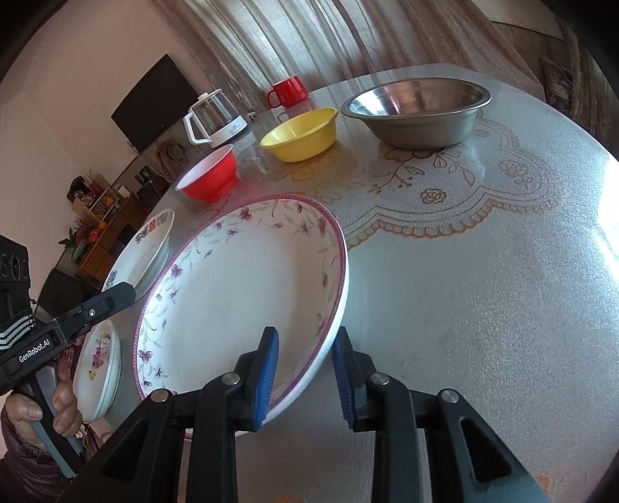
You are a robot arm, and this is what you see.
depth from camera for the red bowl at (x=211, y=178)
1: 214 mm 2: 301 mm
2

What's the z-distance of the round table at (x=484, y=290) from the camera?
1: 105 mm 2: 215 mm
1

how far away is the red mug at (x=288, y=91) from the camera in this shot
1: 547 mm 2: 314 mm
1

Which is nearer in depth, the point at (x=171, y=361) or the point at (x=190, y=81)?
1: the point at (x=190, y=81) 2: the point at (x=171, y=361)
2

